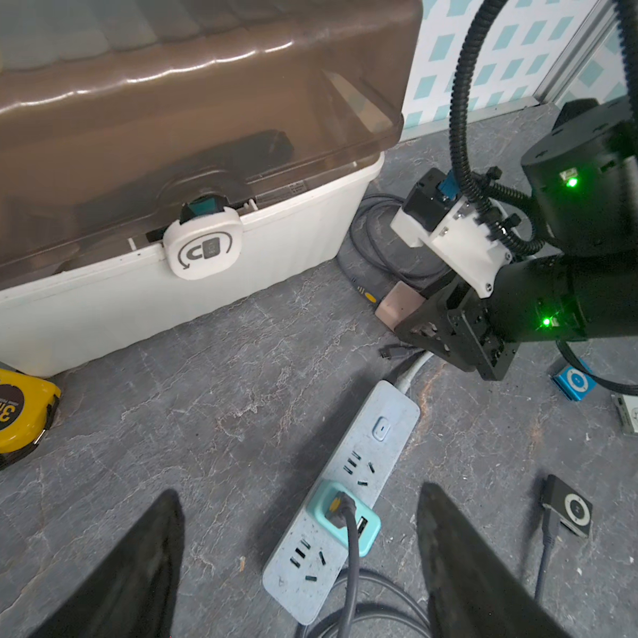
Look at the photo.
How far does the power strip located at (307,561) sit from the gripper fingertips?
A. 66.0 in
B. 32.3 in
C. 15.8 in
D. 7.7 in
D. 7.7 in
Which horizontal and vertical shift centers the end effector on the teal charger located at (367,519)?
A. left by 1.8 in and up by 5.0 in
B. right by 1.8 in and up by 5.0 in
C. left by 1.8 in and down by 5.0 in
D. right by 1.8 in and down by 5.0 in
D. right by 1.8 in and down by 5.0 in
Moving forward 5.7 in along where it's aimed, does the hand stay short of the teal charger located at (367,519)?
A. No
B. Yes
A. No
